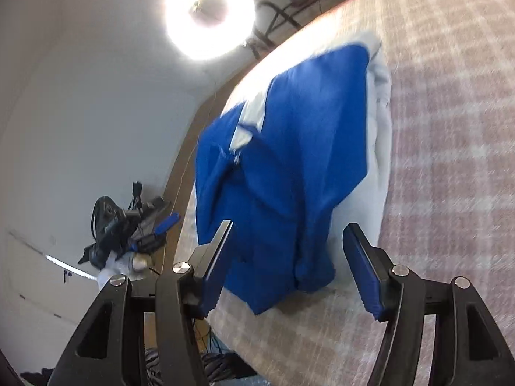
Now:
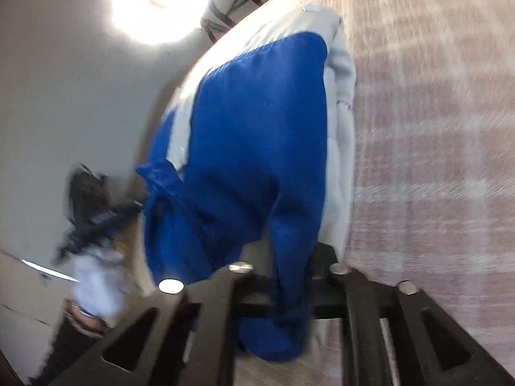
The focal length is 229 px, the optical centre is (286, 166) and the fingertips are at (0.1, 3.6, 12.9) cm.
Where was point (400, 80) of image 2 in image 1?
[423, 85]
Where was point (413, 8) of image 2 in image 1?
[431, 29]
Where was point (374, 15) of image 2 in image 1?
[402, 36]
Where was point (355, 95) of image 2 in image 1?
[390, 96]
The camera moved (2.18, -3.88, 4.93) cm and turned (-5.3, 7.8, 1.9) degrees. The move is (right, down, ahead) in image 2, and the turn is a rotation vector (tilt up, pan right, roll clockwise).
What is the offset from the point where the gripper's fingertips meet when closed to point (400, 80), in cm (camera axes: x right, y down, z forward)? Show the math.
Match in image 1: (423, 85)
Lens distortion: too large to triangulate
Depth by eye: about 14.2 cm
Right of the camera: about 8.3 cm
Down from the camera: about -6.2 cm
Offset = (right, down, depth) - fingertips = (8.3, -6.2, 14.2) - (0.1, 3.6, 12.9) = (8.2, -9.8, 1.3) cm
Between the fingers? no
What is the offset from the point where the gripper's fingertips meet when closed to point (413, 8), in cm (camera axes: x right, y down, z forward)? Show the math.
Match in image 1: (431, 29)
Lens distortion: too large to triangulate
Depth by eye: about 14.8 cm
Right of the camera: about 11.7 cm
Down from the camera: about -14.6 cm
Offset = (right, down, depth) - fingertips = (11.7, -14.6, 14.8) - (0.1, 3.6, 12.9) = (11.6, -18.2, 1.9) cm
Between the fingers? no
